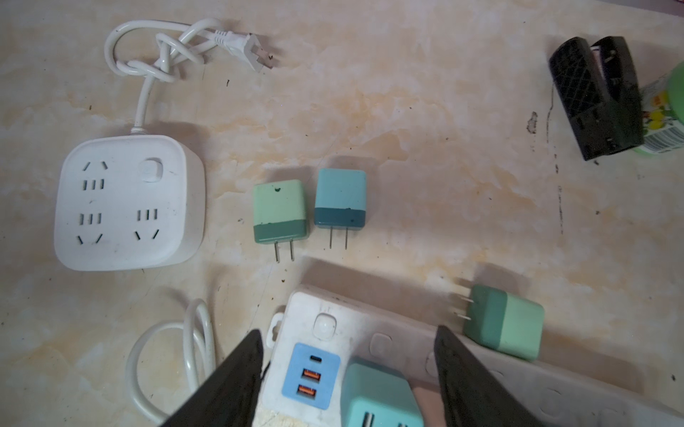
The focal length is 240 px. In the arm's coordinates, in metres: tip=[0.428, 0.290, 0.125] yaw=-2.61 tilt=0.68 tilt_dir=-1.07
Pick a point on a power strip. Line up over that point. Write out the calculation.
Power strip: at (343, 326)
Where the gripper would land: (341, 307)
Error right in the picture: about 0.000 m
Error up in the picture: about -0.013 m
Picture right, in the arm's axes = (cos(yaw), sin(yaw)) = (cos(-2.61), sin(-2.61)) = (-0.862, -0.507)
Picture up, in the arm's axes = (-sin(yaw), cos(yaw)) = (0.507, -0.862)
Move = error right * picture right + error up * picture up = 0.000 * (-0.862, -0.507) + (-0.013) * (0.507, -0.862) = (-0.007, 0.011) m
Goal = tip + move = (0.428, 0.290) + (-0.007, 0.011) = (0.421, 0.301) m
Length of the move = sqrt((-0.007)^2 + 0.011^2) = 0.013 m
Lined up already (within 0.02 m)? 0.013 < 0.02, so yes
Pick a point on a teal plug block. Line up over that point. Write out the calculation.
Teal plug block: at (504, 326)
Where the gripper would land: (341, 307)
Error right in the picture: about 0.121 m
Error up in the picture: about -0.015 m
Picture right, in the arm's axes = (cos(yaw), sin(yaw)) = (cos(-2.61), sin(-2.61)) = (-0.862, -0.507)
Picture up, in the arm's axes = (-sin(yaw), cos(yaw)) = (0.507, -0.862)
Move = error right * picture right + error up * picture up = 0.121 * (-0.862, -0.507) + (-0.015) * (0.507, -0.862) = (-0.112, -0.048) m
Goal = tip + move = (0.428, 0.290) + (-0.112, -0.048) = (0.316, 0.242) m
Length of the move = sqrt((-0.112)^2 + (-0.048)^2) = 0.122 m
Lined up already (within 0.02 m)? 0.122 >= 0.02, so no
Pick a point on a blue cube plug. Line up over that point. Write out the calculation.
Blue cube plug: at (340, 190)
Where the gripper would land: (341, 307)
Error right in the picture: about -0.001 m
Error up in the picture: about 0.083 m
Picture right, in the arm's axes = (cos(yaw), sin(yaw)) = (cos(-2.61), sin(-2.61)) = (-0.862, -0.507)
Picture up, in the arm's axes = (-sin(yaw), cos(yaw)) = (0.507, -0.862)
Move = error right * picture right + error up * picture up = -0.001 * (-0.862, -0.507) + 0.083 * (0.507, -0.862) = (0.043, -0.071) m
Goal = tip + move = (0.428, 0.290) + (0.043, -0.071) = (0.471, 0.219) m
Length of the move = sqrt(0.043^2 + (-0.071)^2) = 0.083 m
Lined up already (within 0.02 m)? 0.083 >= 0.02, so no
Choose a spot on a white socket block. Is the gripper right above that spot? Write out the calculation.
White socket block: at (129, 212)
Where the gripper would land: (341, 307)
Error right in the picture: about -0.162 m
Error up in the picture: about 0.066 m
Picture right, in the arm's axes = (cos(yaw), sin(yaw)) = (cos(-2.61), sin(-2.61)) = (-0.862, -0.507)
Picture up, in the arm's axes = (-sin(yaw), cos(yaw)) = (0.507, -0.862)
Move = error right * picture right + error up * picture up = -0.162 * (-0.862, -0.507) + 0.066 * (0.507, -0.862) = (0.173, 0.025) m
Goal = tip + move = (0.428, 0.290) + (0.173, 0.025) = (0.601, 0.315) m
Length of the move = sqrt(0.173^2 + 0.025^2) = 0.175 m
Lined up (within 0.02 m)? 0.175 >= 0.02, so no
